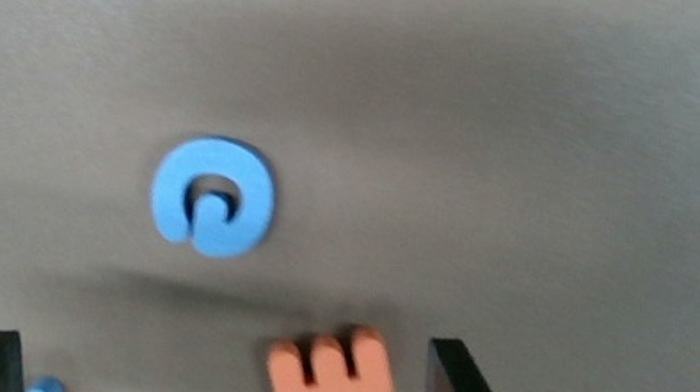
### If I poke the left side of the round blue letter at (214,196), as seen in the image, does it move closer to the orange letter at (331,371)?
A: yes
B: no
A

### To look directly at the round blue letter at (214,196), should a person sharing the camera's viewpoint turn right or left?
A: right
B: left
B

